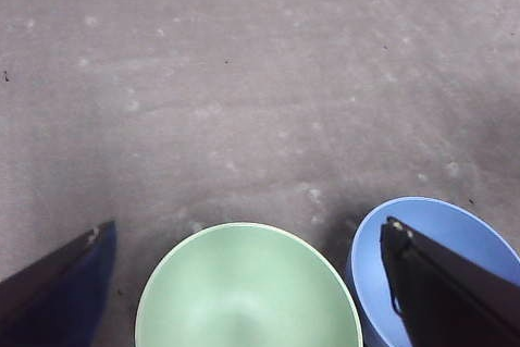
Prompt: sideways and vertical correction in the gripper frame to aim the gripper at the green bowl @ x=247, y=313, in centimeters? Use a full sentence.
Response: It's 0.2 centimeters left and 19.7 centimeters down in the gripper's frame.

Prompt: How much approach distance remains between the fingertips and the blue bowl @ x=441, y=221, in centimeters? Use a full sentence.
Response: The approach depth from the fingertips to the blue bowl @ x=441, y=221 is about 25.9 centimeters.

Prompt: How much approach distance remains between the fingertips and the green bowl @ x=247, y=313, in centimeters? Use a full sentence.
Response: The approach depth from the fingertips to the green bowl @ x=247, y=313 is about 20.2 centimeters.

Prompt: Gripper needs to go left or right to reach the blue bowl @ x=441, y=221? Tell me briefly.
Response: The blue bowl @ x=441, y=221 lies to the gripper's right.

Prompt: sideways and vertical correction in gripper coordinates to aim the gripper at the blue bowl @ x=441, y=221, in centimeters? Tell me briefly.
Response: Shift 16.4 centimeters right and 14.7 centimeters down.

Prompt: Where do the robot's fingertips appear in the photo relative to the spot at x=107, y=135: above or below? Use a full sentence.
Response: The robot's fingertips appear below the spot at x=107, y=135 in the photo.

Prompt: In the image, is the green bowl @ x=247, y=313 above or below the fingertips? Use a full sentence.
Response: The green bowl @ x=247, y=313 appears below the fingertips in the image.

